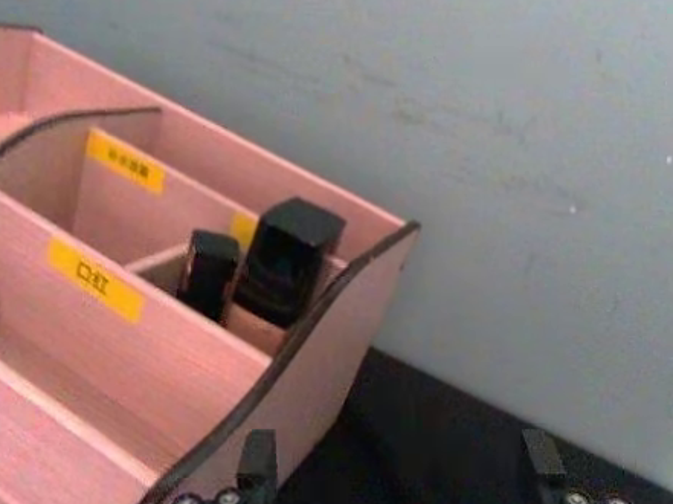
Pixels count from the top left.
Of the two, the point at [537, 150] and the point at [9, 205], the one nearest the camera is the point at [9, 205].
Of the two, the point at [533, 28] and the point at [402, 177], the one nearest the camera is the point at [533, 28].
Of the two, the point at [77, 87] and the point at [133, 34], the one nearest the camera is the point at [77, 87].
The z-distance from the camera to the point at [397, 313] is 442 millimetres.
